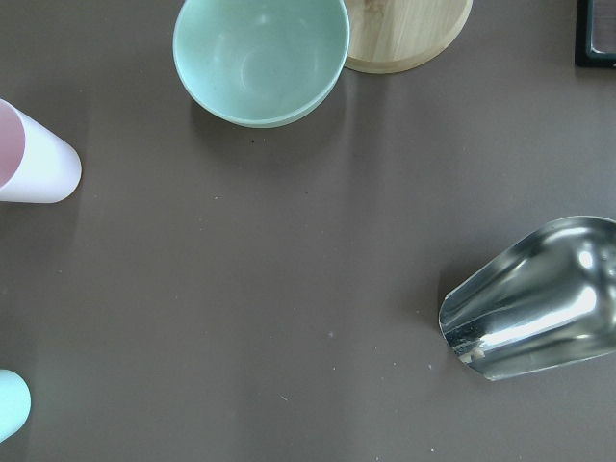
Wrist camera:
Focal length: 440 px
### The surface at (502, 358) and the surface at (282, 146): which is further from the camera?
the surface at (282, 146)

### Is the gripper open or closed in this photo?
This cannot be determined, as no gripper fingers are clearly visible in the photo.

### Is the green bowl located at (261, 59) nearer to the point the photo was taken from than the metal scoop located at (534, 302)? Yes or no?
no

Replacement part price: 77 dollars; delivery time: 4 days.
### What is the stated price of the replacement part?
The stated price of the replacement part is 77 dollars.

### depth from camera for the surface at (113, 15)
16.1 inches

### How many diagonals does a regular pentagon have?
A regular pentagon has five diagonals.

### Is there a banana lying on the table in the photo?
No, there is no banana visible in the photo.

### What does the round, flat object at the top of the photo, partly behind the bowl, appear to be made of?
It appears to be made of wood.

